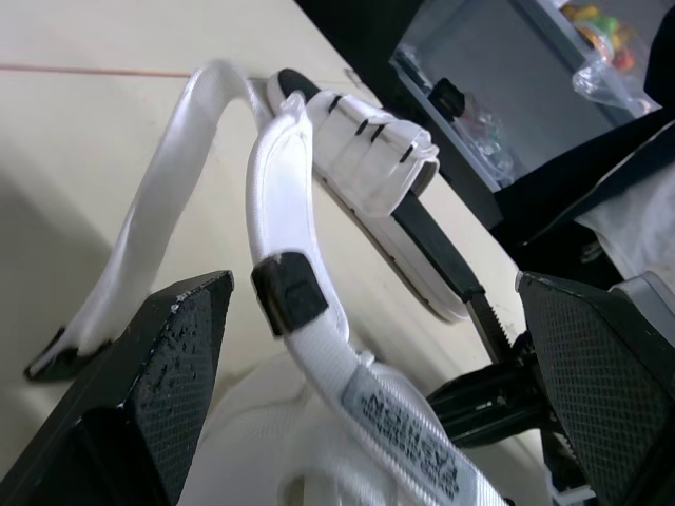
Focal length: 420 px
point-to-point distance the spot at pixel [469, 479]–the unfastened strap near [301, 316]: 4 centimetres
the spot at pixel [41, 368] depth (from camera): 11 centimetres
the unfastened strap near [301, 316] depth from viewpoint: 8 centimetres
